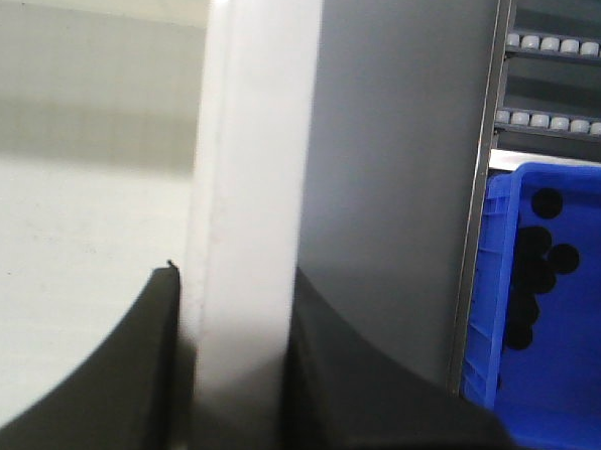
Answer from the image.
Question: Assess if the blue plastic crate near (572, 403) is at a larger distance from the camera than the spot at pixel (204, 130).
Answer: Yes.

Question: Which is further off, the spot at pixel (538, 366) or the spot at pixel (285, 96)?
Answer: For the spot at pixel (538, 366) versus the spot at pixel (285, 96), the deeper object is the spot at pixel (538, 366).

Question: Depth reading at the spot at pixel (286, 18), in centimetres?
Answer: Along the camera's viewing axis, the spot at pixel (286, 18) is 8.3 cm out.

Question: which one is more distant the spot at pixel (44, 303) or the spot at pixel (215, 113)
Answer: When the spot at pixel (44, 303) and the spot at pixel (215, 113) are compared by camera distance, the farther is the spot at pixel (44, 303).

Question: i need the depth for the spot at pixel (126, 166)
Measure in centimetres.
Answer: The spot at pixel (126, 166) sits 28.4 cm from the camera.

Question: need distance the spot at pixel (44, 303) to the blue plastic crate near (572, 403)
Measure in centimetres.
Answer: As the crow flies, the spot at pixel (44, 303) to the blue plastic crate near (572, 403) is 95.6 cm.

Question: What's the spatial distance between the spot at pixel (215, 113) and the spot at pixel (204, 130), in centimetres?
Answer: Between the spot at pixel (215, 113) and the spot at pixel (204, 130), the distance is 1.0 cm.

